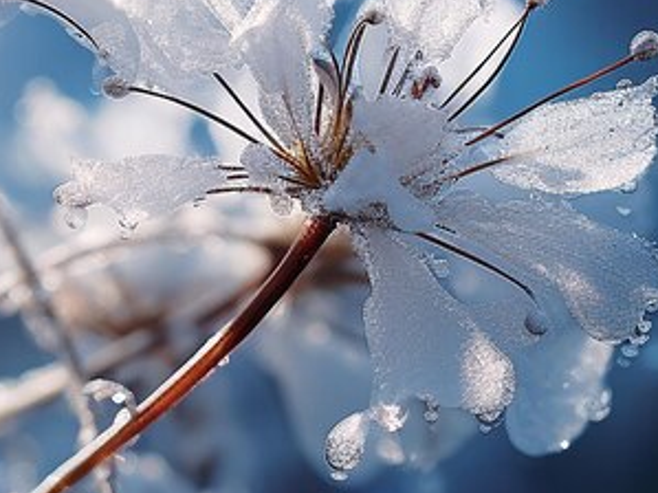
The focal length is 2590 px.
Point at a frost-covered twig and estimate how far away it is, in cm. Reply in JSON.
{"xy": [60, 348], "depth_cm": 13.6}
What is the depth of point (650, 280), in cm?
11.2
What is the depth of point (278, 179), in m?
0.117
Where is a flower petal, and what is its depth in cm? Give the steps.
Position in the image: (564, 258)
Edges: (443, 203), (656, 300)
Span in pixels = sqrt((656 - 443)^2 + (300 - 203)^2) = 234 px
True span: about 1.0 cm
Depth = focal length * true span / span in pixels = 2590 * 1.0 / 234 = 11.1 cm
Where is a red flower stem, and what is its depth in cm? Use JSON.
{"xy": [75, 469], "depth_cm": 11.6}
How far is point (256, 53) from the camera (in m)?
0.116
